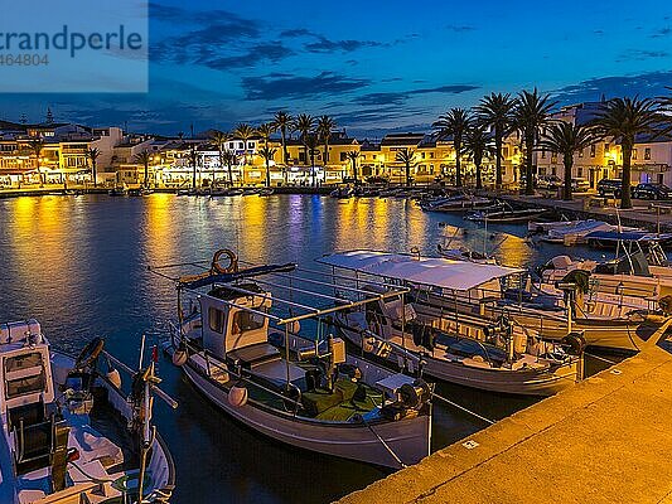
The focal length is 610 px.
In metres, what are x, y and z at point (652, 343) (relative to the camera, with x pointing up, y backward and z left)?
(-2.58, -17.18, -8.94)

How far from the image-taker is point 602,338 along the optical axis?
18351 millimetres

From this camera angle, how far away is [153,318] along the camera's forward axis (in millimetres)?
26071

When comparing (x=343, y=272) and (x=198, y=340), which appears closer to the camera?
(x=198, y=340)

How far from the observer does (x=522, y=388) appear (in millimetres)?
15237

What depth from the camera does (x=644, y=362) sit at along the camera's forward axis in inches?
476

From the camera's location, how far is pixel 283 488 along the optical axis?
40.1ft

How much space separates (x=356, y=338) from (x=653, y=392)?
954cm

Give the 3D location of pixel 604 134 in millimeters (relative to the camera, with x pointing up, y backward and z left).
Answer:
(11910, -61472, -27144)

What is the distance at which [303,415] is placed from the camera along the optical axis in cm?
1269

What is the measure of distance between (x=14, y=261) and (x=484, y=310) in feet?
114

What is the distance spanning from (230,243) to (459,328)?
3418 centimetres

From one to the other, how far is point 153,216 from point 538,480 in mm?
72221

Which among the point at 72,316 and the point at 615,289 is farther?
the point at 72,316

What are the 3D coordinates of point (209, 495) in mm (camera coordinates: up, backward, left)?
(-4868, -12143, 2515)

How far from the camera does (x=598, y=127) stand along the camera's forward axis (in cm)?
5847

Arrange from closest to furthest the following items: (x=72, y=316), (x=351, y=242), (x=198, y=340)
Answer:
(x=198, y=340)
(x=72, y=316)
(x=351, y=242)

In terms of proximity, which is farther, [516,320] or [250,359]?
[516,320]

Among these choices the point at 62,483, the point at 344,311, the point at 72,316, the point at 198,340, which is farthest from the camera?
the point at 72,316

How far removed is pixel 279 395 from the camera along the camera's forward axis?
1288 centimetres

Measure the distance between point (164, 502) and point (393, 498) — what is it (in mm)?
4138

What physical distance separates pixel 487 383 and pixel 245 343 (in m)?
6.36

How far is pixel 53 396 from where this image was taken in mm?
11865
